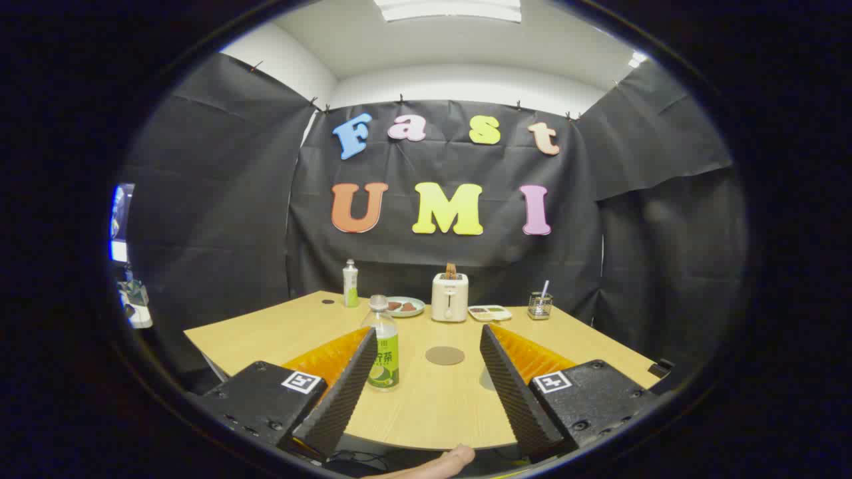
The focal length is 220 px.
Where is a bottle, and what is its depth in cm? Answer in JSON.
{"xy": [383, 345], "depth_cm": 27.5}
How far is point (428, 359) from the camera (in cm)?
42.4
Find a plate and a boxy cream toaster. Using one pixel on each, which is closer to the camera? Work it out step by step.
Plate: pixel (407, 306), depth ≈ 81.7 cm
Boxy cream toaster: pixel (450, 297), depth ≈ 68.5 cm
Depths: 68.5 < 81.7
Closer: boxy cream toaster
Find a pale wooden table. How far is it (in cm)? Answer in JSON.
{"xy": [293, 333], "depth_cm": 44.2}
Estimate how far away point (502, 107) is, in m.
1.06
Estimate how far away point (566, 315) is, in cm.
65.6
